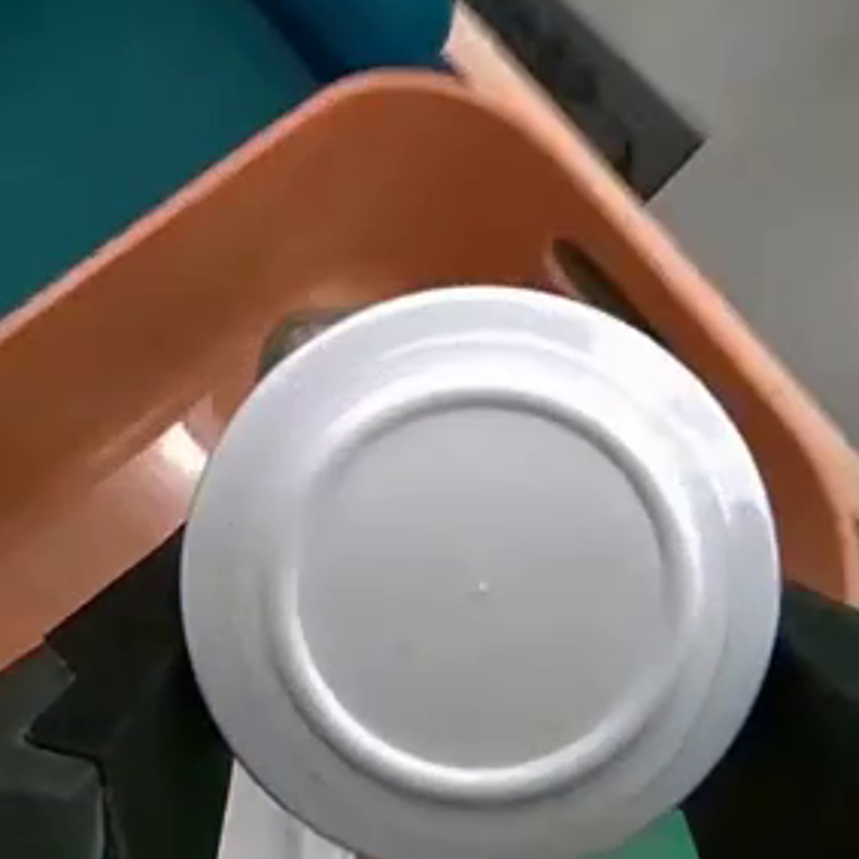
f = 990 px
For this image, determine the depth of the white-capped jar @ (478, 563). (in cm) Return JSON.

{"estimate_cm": 7.5}

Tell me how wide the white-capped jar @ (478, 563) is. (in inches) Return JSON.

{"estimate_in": 1.8}

